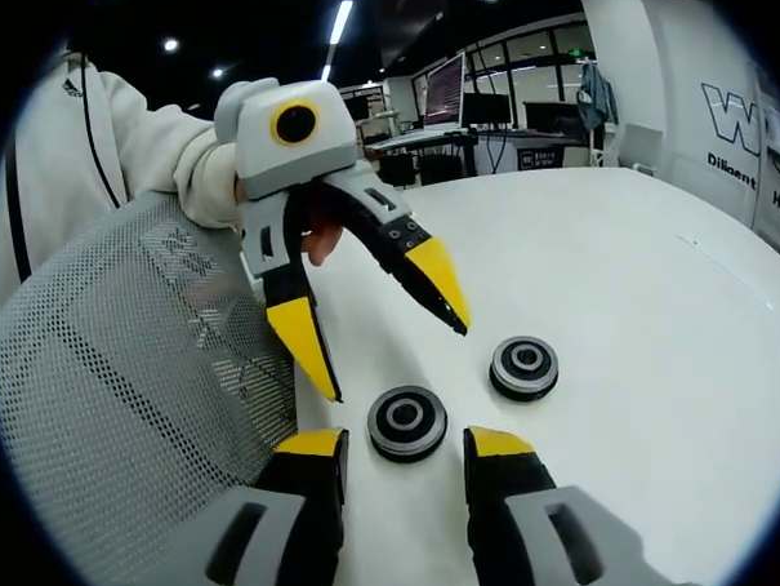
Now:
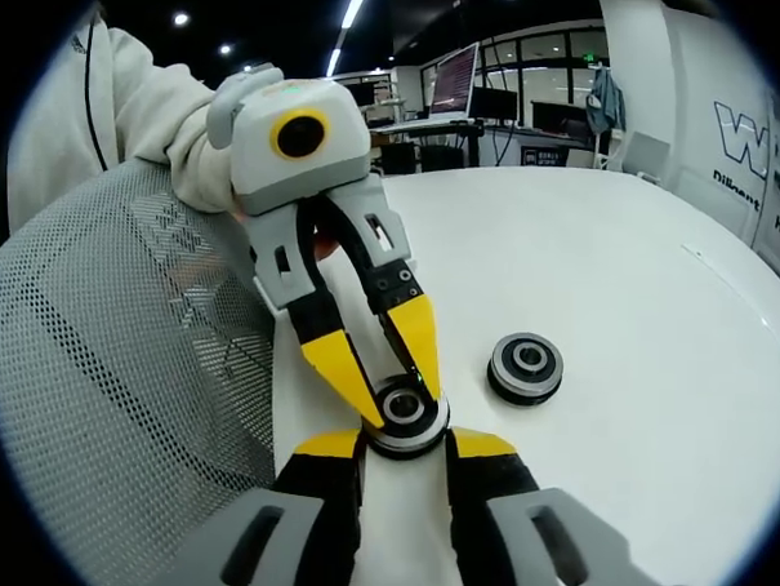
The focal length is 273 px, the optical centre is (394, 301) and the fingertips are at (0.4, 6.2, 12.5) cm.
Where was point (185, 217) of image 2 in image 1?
[193, 240]
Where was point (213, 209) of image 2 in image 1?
[219, 225]
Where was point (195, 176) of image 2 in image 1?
[200, 192]
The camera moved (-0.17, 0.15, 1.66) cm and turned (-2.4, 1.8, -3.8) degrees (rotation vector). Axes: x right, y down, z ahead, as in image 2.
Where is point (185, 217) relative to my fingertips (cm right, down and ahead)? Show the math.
Same point in image 1: (193, 240)
Lens distortion: too large to triangulate
Depth ~ 17.9 cm
Right of the camera ~ -18.4 cm
Down from the camera ~ -7.4 cm
Offset = (right, down, depth) - fingertips = (-18.4, -7.4, 17.9) - (0.4, 6.2, 12.5) = (-18.8, -13.6, 5.4) cm
If I closed now, would that point be between the fingertips? no
